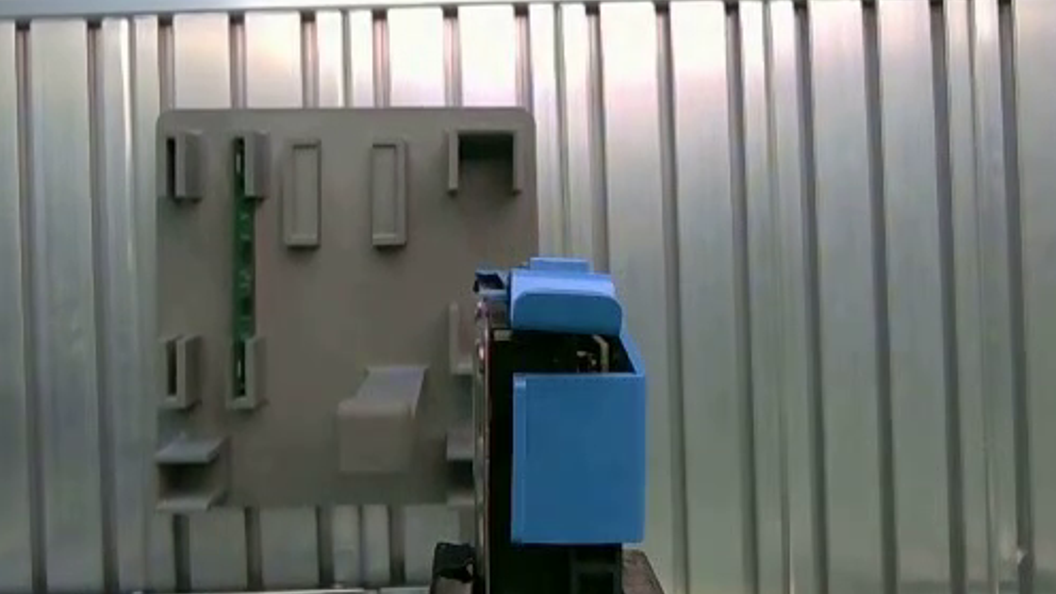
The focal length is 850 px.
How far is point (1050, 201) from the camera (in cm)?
47.7
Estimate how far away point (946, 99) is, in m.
0.478
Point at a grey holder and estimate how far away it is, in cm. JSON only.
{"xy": [324, 235], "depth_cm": 45.2}
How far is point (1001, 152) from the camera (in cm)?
47.5
